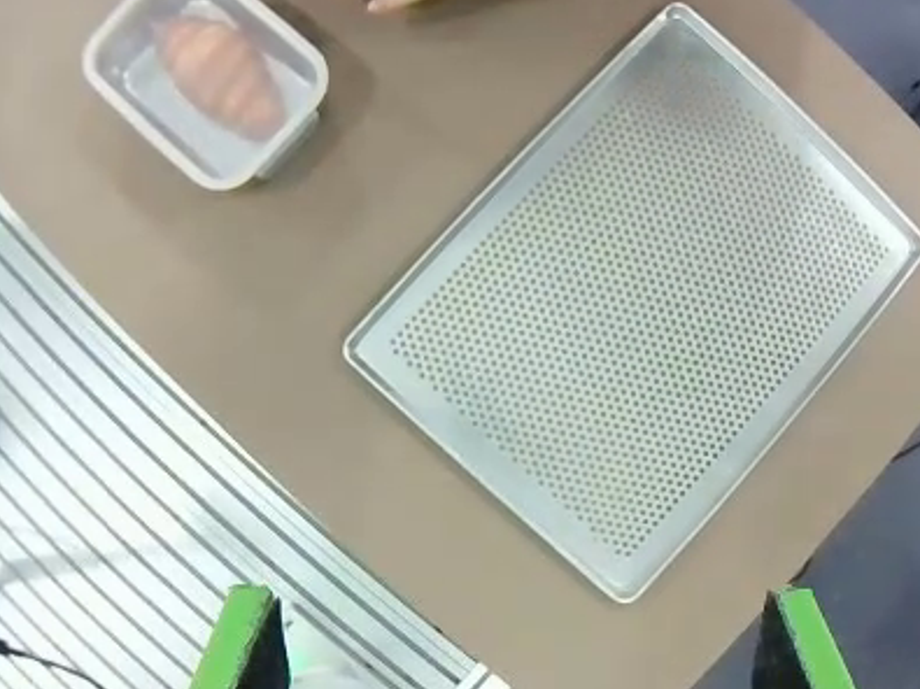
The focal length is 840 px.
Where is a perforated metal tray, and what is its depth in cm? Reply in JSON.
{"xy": [648, 296], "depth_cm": 66.4}
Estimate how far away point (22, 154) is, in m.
0.633
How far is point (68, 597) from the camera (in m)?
0.769
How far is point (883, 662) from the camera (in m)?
1.580
